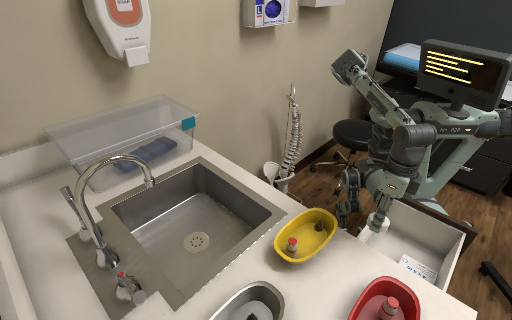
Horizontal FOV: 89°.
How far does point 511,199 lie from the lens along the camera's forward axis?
208.5 cm

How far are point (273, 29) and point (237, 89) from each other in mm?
371

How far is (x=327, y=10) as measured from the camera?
1.663 metres

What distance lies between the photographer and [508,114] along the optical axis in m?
0.969

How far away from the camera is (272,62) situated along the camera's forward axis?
1.482 meters

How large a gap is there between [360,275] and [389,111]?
1.221ft

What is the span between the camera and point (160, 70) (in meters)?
1.020

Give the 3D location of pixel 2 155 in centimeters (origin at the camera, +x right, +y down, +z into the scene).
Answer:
(-73.9, -1.3, 76.4)

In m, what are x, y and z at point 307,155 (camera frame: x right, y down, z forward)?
(0.461, -0.040, 2.346)

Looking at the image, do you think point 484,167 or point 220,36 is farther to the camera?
point 484,167

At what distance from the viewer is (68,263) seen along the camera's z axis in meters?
0.597

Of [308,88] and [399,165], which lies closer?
[399,165]

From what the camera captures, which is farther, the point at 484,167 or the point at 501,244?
the point at 484,167

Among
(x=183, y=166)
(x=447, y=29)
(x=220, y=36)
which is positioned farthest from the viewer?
(x=447, y=29)

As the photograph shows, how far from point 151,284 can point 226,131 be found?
0.978m

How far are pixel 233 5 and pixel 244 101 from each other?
0.465 meters

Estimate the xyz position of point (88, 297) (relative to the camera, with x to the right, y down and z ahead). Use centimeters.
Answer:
(-34.2, 28.1, 53.6)

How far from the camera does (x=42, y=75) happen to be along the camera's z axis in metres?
0.765

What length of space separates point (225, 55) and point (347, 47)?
4.155 ft

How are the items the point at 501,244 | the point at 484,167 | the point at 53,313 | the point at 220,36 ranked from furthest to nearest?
the point at 484,167, the point at 501,244, the point at 220,36, the point at 53,313

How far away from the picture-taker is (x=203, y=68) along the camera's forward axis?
1161 millimetres

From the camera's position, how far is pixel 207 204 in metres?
0.952

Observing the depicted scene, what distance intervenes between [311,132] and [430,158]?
113.6cm
